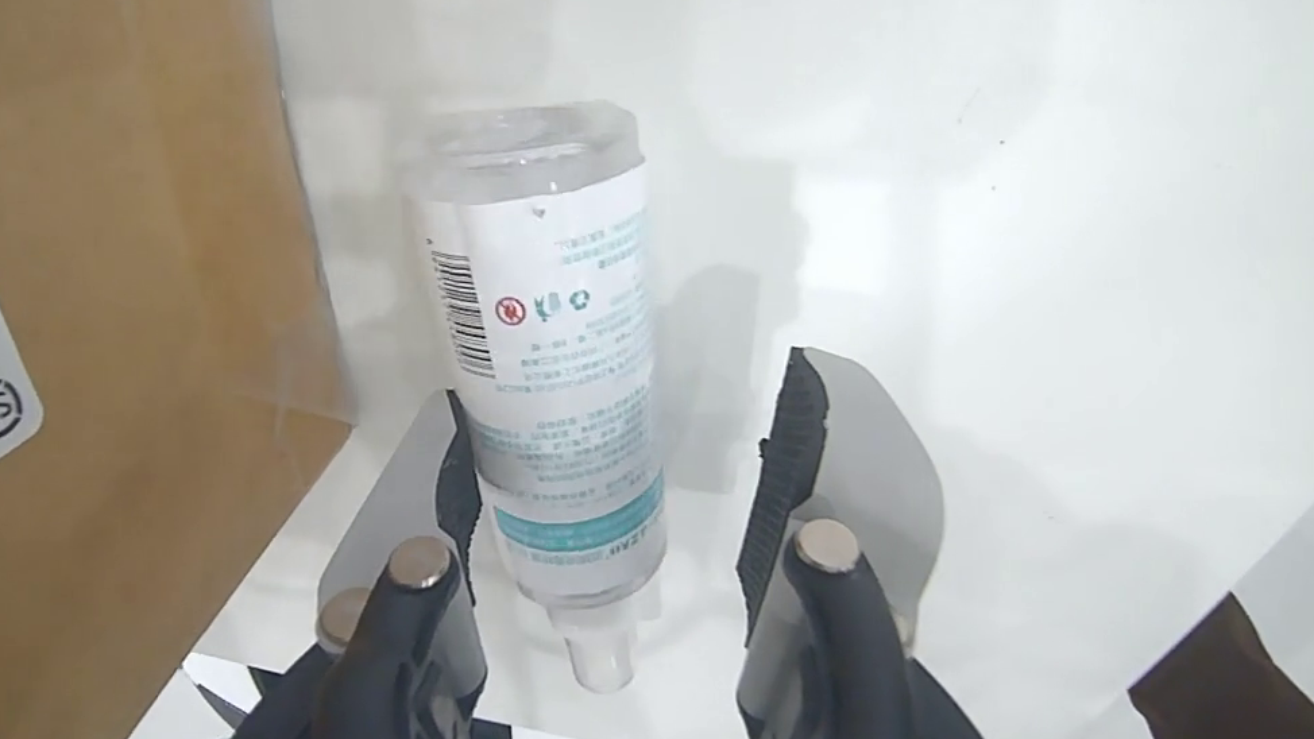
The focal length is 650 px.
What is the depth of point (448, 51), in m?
0.116
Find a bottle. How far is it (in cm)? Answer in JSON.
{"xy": [530, 205], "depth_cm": 9.0}
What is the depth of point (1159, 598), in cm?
16.6
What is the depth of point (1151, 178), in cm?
10.9
